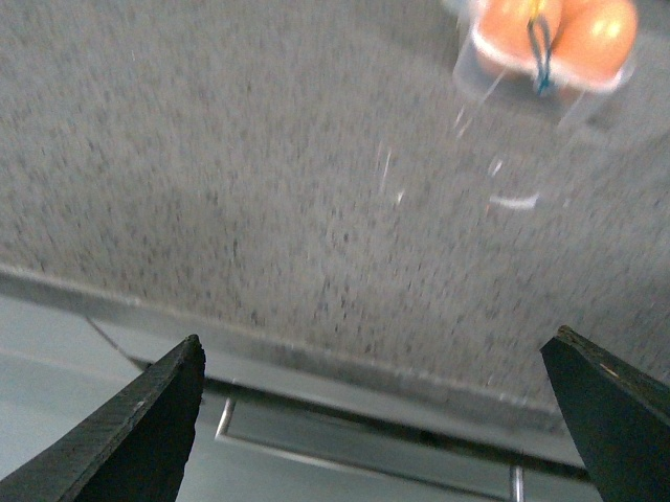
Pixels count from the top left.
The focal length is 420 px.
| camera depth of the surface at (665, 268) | 8.7 inches. |
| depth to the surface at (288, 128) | 8.7 inches. |
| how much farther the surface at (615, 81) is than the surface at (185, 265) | 2.5 inches. |
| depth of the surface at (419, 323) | 7.1 inches. |
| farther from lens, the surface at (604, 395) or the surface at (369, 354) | The surface at (369, 354). |
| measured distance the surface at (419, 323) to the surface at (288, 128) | 4.8 inches. |
